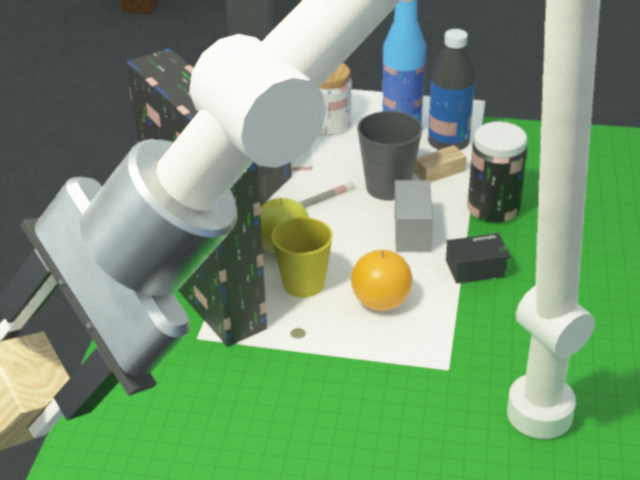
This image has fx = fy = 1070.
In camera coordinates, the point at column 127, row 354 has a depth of 0.64 m.
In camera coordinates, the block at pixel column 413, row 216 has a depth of 1.34 m.
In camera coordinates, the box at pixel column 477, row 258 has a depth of 1.31 m.
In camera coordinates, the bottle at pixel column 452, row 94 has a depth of 1.50 m.
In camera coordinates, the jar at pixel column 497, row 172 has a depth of 1.36 m.
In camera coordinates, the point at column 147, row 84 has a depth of 1.15 m.
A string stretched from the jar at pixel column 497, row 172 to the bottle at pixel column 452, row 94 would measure 0.18 m.
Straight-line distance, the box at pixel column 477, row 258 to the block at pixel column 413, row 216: 0.10 m.
